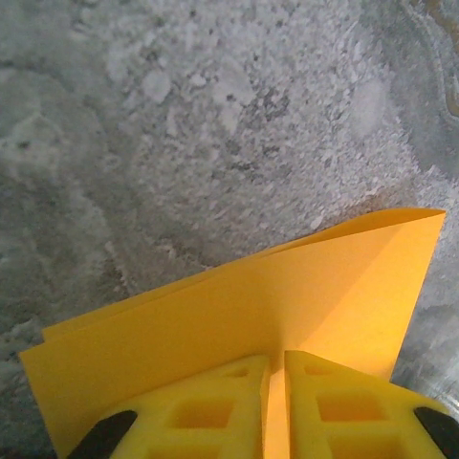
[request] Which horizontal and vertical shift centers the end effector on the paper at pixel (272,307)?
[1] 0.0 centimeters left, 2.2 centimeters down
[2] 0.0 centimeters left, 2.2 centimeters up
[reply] [2] 0.0 centimeters left, 2.2 centimeters up
